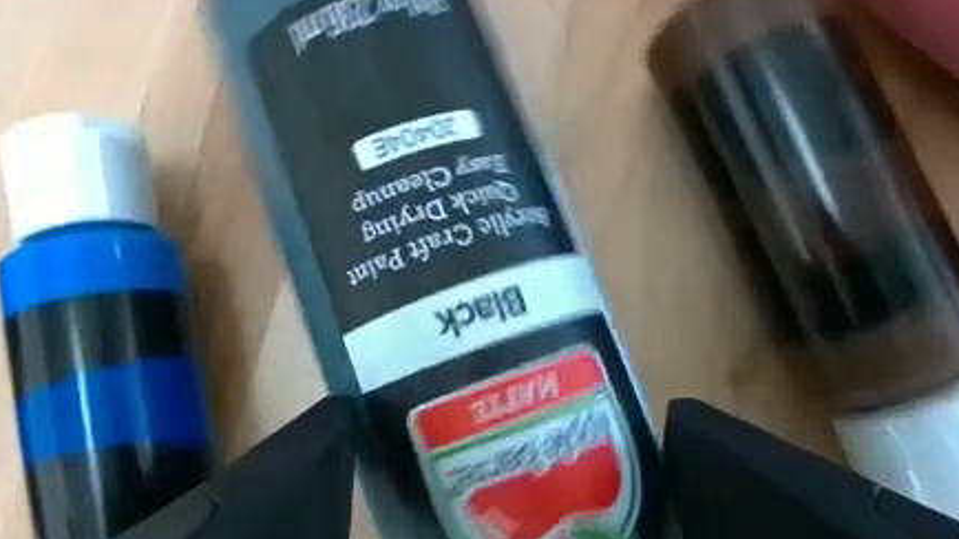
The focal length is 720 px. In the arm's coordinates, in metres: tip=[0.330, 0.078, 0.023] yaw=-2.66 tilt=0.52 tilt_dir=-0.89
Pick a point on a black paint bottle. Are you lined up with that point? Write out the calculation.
Black paint bottle: at (434, 303)
Where the gripper would land: (523, 434)
Offset right in the image ≈ -0.011 m
Offset up in the image ≈ 0.017 m
Image right, in the arm's axes = (cos(yaw), sin(yaw)) = (cos(-2.66), sin(-2.66)) = (-0.886, -0.463)
Image up, in the arm's axes = (-sin(yaw), cos(yaw)) = (0.463, -0.886)
Move = offset right × image right + offset up × image up = -0.011 × (-0.886, -0.463) + 0.017 × (0.463, -0.886) = (0.018, -0.010) m
New position = tip + move = (0.330, 0.078) + (0.018, -0.010) = (0.348, 0.068) m
Length of the move = √(0.018² + (-0.010)²) = 0.021 m
Lined up (within 0.02 m)? 0.021 ≥ 0.02, so no
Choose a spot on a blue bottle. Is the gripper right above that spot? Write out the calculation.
Blue bottle: at (96, 336)
Where the gripper would land: (523, 434)
Offset right in the image ≈ -0.072 m
Offset up in the image ≈ 0.016 m
Image right, in the arm's axes = (cos(yaw), sin(yaw)) = (cos(-2.66), sin(-2.66)) = (-0.886, -0.463)
Image up, in the arm's axes = (-sin(yaw), cos(yaw)) = (0.463, -0.886)
Move = offset right × image right + offset up × image up = -0.072 × (-0.886, -0.463) + 0.016 × (0.463, -0.886) = (0.071, 0.019) m
New position = tip + move = (0.330, 0.078) + (0.071, 0.019) = (0.401, 0.097) m
Length of the move = √(0.071² + 0.019²) = 0.073 m
Lined up (within 0.02 m)? 0.073 ≥ 0.02, so no
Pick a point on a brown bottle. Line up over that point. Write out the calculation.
Brown bottle: at (829, 261)
Where the gripper would land: (523, 434)
Offset right in the image ≈ 0.049 m
Offset up in the image ≈ 0.026 m
Image right, in the arm's axes = (cos(yaw), sin(yaw)) = (cos(-2.66), sin(-2.66)) = (-0.886, -0.463)
Image up, in the arm's axes = (-sin(yaw), cos(yaw)) = (0.463, -0.886)
Move = offset right × image right + offset up × image up = 0.049 × (-0.886, -0.463) + 0.026 × (0.463, -0.886) = (-0.031, -0.046) m
New position = tip + move = (0.330, 0.078) + (-0.031, -0.046) = (0.299, 0.032) m
Length of the move = √((-0.031)² + (-0.046)²) = 0.055 m
Lined up before the move (within 0.02 m)? 0.055 ≥ 0.02, so no
